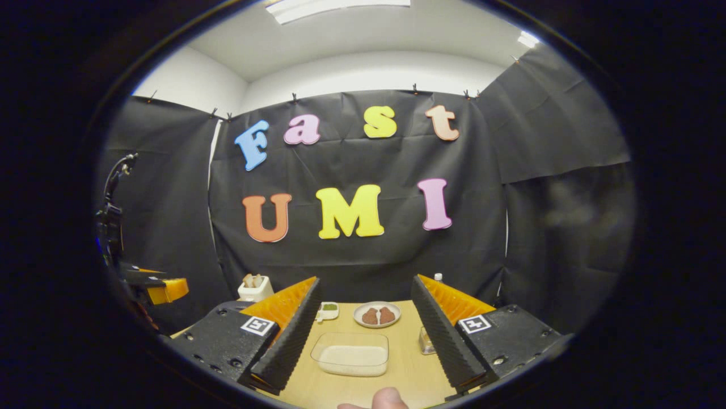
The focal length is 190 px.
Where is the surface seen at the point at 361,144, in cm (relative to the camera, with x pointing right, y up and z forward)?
(-1.2, 43.1, 101.7)

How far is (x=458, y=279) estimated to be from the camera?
2.885 ft

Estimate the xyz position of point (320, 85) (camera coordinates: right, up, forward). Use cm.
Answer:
(-41.1, 135.4, 135.3)

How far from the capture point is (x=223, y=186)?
908 millimetres

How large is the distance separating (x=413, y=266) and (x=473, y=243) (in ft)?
1.258

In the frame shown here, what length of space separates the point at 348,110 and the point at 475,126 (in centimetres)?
88.5

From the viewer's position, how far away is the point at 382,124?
40.52 inches

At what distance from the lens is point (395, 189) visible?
99.9 centimetres

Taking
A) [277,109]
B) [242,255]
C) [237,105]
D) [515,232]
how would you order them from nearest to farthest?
1. [515,232]
2. [242,255]
3. [277,109]
4. [237,105]

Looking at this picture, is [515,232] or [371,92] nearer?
[515,232]

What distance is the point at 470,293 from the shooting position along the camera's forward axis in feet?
2.781

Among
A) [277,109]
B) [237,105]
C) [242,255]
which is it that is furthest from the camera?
[237,105]

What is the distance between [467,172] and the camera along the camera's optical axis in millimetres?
962

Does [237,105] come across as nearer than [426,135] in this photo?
No

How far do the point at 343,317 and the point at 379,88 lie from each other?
1732 millimetres

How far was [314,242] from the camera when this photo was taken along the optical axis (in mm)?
960

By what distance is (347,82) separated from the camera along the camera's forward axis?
4.306 feet

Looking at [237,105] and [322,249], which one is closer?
[322,249]

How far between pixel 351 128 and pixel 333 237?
745 mm

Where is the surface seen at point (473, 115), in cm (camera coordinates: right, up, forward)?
(81.4, 77.7, 98.5)

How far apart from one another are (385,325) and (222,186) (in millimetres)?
1250

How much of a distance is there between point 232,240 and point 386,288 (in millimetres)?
976

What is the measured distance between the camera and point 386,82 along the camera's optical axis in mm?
1259
